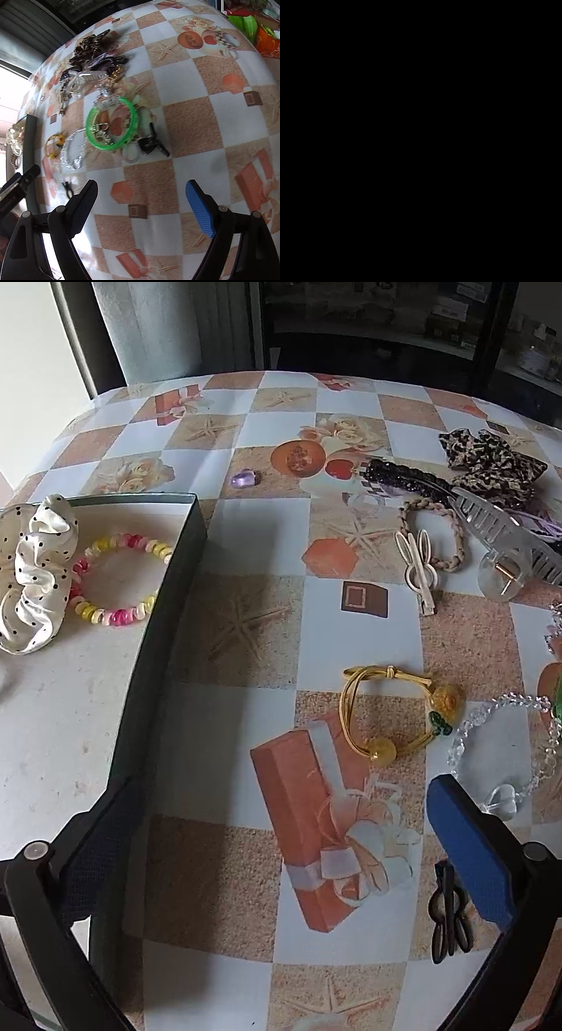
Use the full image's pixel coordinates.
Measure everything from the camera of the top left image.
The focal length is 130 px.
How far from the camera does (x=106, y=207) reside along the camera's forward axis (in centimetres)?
16.6

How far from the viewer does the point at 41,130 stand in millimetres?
260

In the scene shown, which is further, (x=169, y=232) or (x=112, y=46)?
(x=112, y=46)

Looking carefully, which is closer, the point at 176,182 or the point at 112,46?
the point at 176,182

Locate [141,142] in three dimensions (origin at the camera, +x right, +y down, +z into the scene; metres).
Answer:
(0.001, 0.002, 0.147)

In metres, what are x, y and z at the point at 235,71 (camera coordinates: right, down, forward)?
(0.129, -0.094, 0.127)

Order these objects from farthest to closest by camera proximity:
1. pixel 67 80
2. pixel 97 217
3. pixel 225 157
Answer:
pixel 67 80
pixel 97 217
pixel 225 157

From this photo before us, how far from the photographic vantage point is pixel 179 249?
122 millimetres

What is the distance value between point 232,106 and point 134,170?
14.6 cm

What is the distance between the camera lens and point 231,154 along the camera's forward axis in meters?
0.123

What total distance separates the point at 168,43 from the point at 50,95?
0.971ft

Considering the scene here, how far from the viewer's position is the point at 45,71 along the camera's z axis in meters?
0.335

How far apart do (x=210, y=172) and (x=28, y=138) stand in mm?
383

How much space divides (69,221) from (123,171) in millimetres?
109

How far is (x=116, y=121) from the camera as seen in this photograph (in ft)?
0.602

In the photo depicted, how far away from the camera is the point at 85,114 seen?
0.209 m

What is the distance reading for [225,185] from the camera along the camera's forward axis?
120mm
